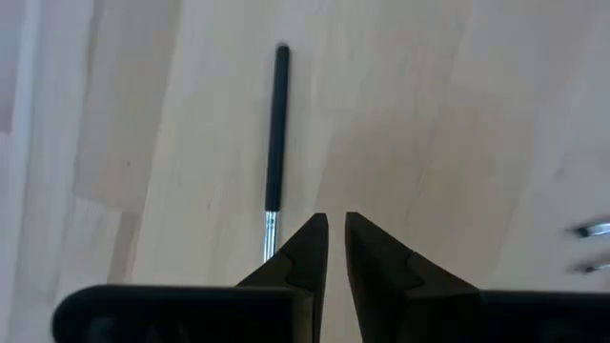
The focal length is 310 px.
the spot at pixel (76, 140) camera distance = 0.179 m
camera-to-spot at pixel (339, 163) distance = 0.160 m
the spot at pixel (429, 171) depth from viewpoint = 0.154 m
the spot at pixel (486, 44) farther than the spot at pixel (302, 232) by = 0.057 m
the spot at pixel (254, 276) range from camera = 0.063 m
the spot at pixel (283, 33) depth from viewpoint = 0.157 m
